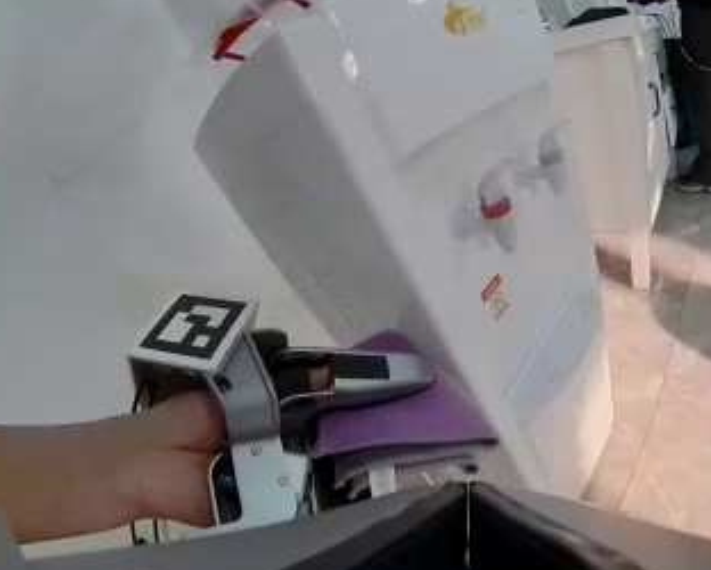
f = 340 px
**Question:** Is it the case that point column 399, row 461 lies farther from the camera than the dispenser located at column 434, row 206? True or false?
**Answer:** False.

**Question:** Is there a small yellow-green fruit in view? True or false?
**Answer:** False.

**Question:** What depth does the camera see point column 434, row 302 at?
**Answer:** 24 centimetres.

